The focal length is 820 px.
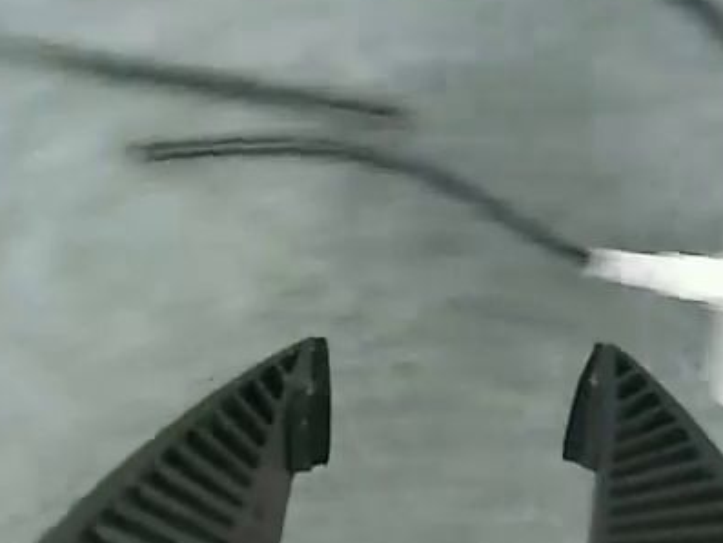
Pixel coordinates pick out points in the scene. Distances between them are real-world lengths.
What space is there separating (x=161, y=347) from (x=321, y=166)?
0.060m

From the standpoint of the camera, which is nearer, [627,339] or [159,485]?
[159,485]

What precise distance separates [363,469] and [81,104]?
115mm

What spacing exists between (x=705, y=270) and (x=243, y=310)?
0.114 metres

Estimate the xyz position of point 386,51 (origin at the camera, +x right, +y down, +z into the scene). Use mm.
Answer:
(7, -57, 210)

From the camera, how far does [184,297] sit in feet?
0.680

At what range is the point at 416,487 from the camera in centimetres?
20.6

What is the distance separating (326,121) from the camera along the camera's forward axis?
0.687 ft

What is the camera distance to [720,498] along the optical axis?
98 mm

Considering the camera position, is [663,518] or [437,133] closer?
[663,518]

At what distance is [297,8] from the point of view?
0.210m

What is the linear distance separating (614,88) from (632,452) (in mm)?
131

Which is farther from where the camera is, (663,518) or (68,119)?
(68,119)

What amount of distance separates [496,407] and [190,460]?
11.7 centimetres

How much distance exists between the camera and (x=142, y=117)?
0.684 feet

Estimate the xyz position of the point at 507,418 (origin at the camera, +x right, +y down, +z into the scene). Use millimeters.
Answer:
(36, 36, 208)

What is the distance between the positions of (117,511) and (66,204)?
128 mm

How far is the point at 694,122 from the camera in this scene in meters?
0.211

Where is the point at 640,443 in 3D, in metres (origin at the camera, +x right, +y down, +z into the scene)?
(0.036, 0.022, 0.107)

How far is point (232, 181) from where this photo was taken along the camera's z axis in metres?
0.208

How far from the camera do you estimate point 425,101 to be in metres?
0.210
